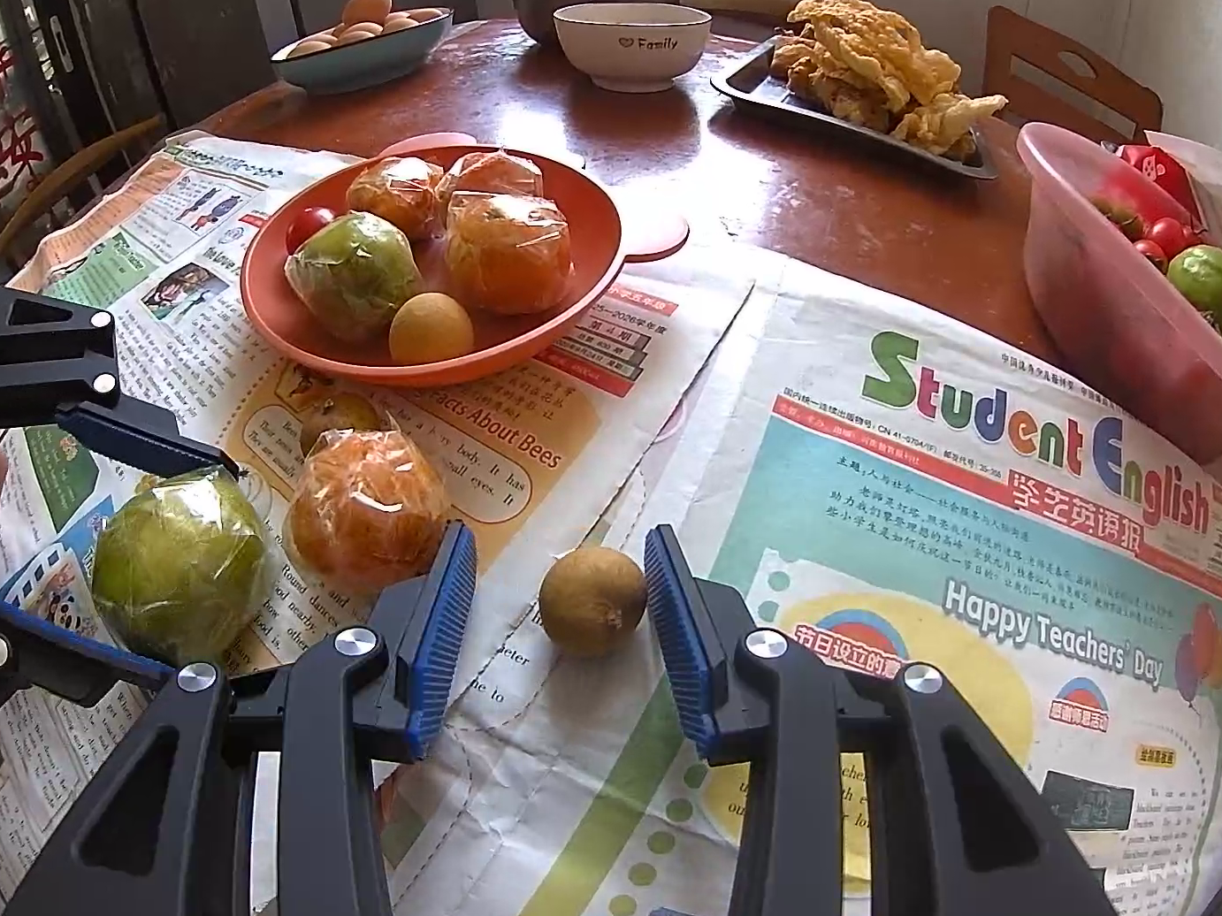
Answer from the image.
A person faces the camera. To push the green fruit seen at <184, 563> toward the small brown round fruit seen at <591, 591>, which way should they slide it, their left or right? left
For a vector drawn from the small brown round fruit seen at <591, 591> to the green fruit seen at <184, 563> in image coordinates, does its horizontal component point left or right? left
